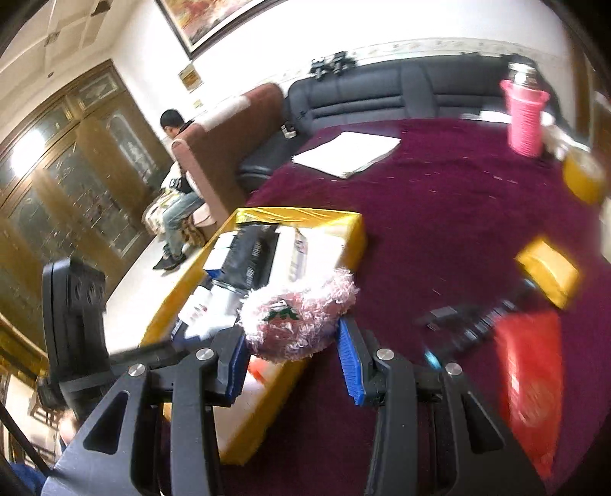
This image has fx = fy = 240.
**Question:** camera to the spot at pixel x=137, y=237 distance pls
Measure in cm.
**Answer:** 252.1 cm

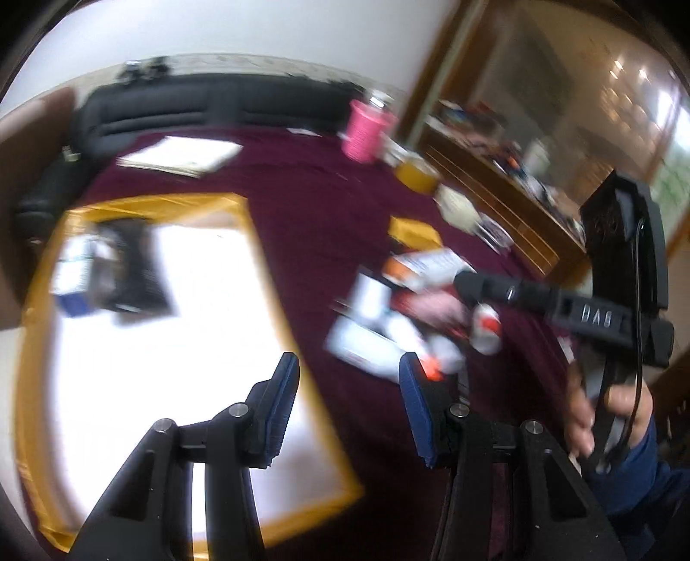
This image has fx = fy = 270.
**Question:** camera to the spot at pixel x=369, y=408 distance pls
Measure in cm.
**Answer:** 20.7 cm

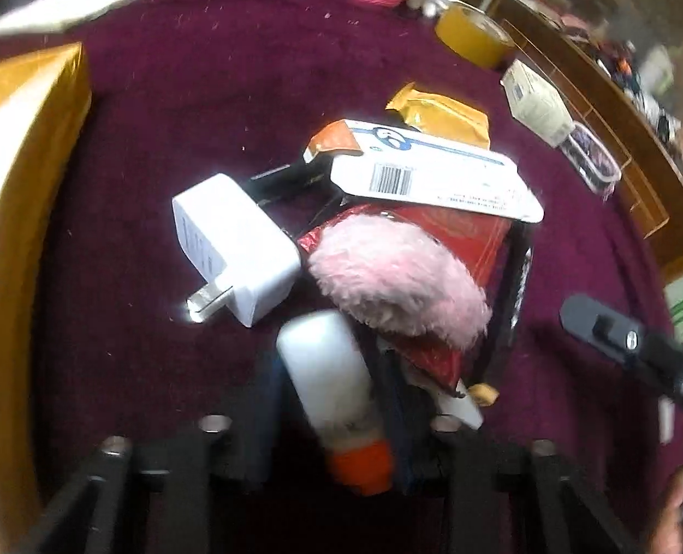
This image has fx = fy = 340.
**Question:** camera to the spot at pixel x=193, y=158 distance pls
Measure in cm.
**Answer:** 15.7 cm

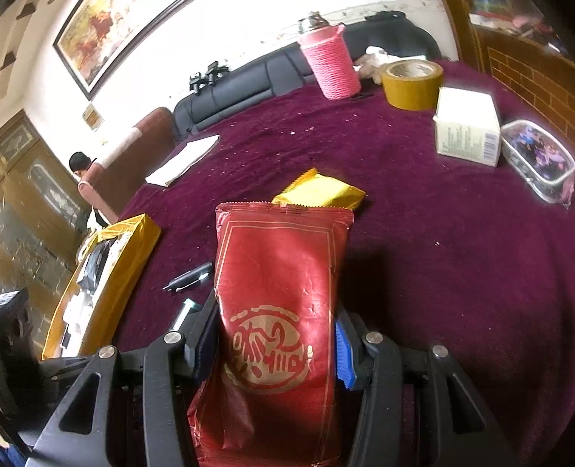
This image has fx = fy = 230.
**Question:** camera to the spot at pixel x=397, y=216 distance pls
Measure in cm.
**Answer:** 17.9 cm

